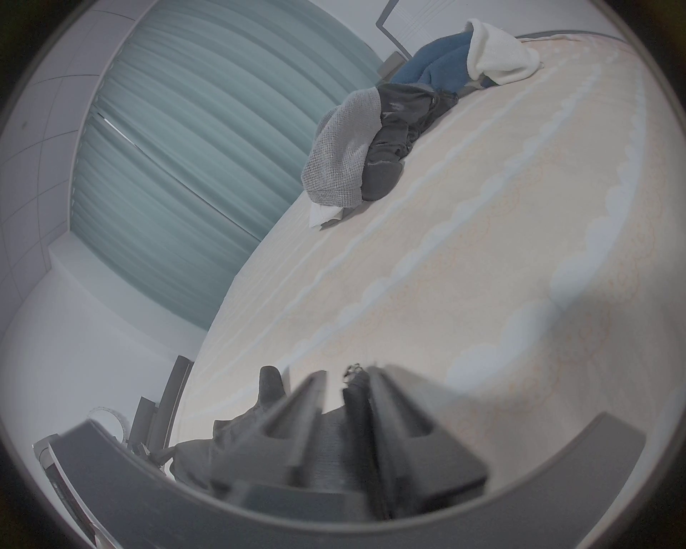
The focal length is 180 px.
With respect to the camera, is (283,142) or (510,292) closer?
(510,292)

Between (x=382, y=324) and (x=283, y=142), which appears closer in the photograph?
(x=382, y=324)

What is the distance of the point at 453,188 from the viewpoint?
125mm

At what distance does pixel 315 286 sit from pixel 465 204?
16.0 cm

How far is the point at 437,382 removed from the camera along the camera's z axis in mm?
69

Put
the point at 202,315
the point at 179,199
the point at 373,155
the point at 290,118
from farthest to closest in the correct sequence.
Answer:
the point at 202,315, the point at 179,199, the point at 290,118, the point at 373,155

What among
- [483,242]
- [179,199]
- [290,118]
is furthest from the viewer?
[179,199]

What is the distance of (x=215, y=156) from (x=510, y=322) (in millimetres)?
1700

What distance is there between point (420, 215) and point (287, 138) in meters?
1.41

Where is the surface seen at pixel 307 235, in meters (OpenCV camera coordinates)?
(-0.066, -0.076, 0.347)

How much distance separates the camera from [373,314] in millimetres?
120

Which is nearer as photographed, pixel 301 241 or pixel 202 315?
pixel 301 241

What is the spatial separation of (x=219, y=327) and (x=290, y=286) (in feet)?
1.89

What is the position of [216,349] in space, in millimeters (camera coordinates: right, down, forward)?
(-368, 218, 455)

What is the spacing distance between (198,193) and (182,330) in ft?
5.68

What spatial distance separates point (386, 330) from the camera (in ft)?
0.34

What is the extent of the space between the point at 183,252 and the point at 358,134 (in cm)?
198.2

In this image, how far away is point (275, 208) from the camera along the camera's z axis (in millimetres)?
1373

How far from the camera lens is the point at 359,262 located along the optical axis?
0.542ft

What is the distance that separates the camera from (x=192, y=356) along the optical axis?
1758 millimetres

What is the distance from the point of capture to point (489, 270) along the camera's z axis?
7.7cm

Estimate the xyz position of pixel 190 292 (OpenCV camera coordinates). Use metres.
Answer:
(-1.686, 0.199, 1.696)

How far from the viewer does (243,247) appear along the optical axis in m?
1.52
